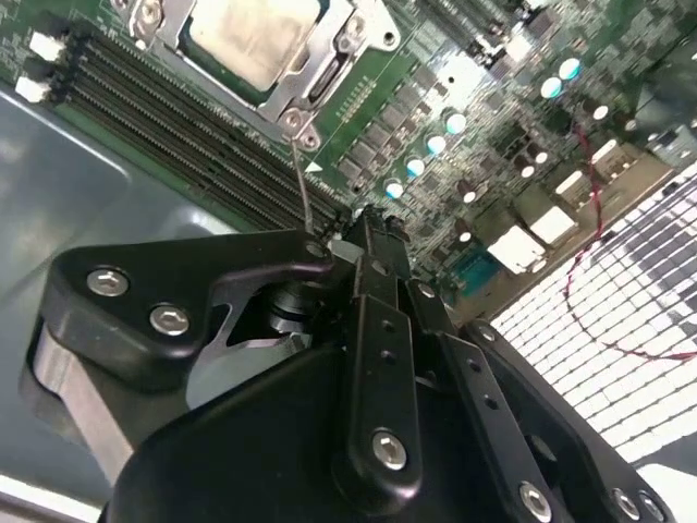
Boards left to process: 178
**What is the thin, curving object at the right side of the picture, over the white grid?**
A red wire

**camera to the point at <327, 78> distance pls**
7.2 inches

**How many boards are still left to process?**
There are 178 boards left to process.

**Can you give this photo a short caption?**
Robot gripper working over a green circuit board

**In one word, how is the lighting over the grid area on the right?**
Bright

